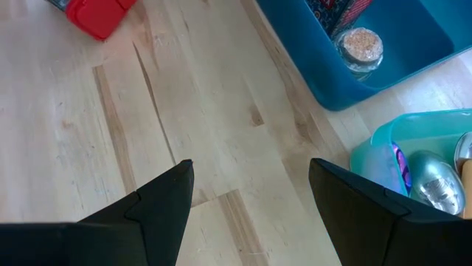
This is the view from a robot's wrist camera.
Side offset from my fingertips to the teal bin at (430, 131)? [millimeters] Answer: right: 161 mm
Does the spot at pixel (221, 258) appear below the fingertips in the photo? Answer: yes
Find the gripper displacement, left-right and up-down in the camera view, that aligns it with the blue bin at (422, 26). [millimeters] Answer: right: 191 mm / up: 72 mm
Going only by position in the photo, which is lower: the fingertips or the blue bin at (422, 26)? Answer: the fingertips
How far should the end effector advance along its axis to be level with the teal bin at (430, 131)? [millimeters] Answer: around 99 mm
